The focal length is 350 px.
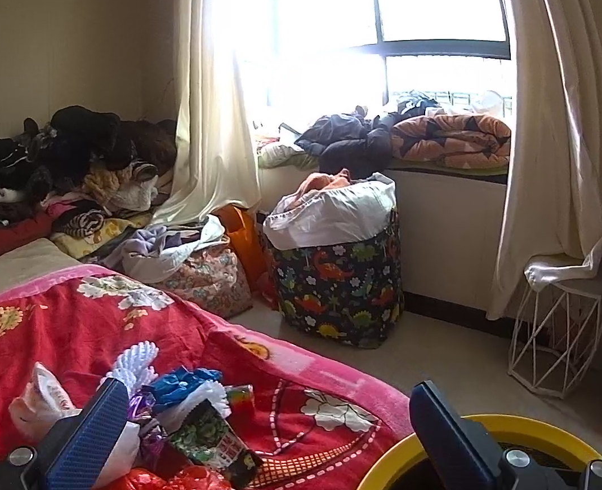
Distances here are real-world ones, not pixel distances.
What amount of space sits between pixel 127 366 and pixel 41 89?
2.502m

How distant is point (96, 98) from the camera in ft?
6.908

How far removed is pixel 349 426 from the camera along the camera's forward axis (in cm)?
29.3

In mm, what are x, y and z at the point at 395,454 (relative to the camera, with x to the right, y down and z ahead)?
(81, 165, 234)

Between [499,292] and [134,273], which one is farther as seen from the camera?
[134,273]

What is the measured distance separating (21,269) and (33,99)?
5.449 feet

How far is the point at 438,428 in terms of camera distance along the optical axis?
90 millimetres

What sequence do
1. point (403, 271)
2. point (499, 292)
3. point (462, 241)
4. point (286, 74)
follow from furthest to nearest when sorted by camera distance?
point (286, 74) > point (403, 271) > point (462, 241) > point (499, 292)

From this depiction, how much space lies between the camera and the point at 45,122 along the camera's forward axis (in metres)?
1.799

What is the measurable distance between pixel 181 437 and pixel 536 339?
57.37 inches

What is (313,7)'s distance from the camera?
85.57 inches

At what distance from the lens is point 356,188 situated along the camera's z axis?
1.246 m

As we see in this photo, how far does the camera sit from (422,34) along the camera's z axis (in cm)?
179.1

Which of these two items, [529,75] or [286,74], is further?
[286,74]

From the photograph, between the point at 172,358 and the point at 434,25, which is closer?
the point at 172,358

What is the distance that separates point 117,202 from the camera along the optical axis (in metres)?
1.605

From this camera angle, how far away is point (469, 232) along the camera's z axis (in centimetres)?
130.2

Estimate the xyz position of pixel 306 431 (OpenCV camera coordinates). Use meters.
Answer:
(0.008, 0.171, 0.288)

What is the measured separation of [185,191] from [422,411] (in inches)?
71.00

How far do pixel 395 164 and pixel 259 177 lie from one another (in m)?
0.769

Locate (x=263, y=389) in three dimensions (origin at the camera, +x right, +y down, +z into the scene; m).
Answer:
(-0.038, 0.151, 0.338)

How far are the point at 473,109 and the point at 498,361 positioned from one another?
1037 mm

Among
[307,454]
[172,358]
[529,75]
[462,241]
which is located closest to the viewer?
[307,454]
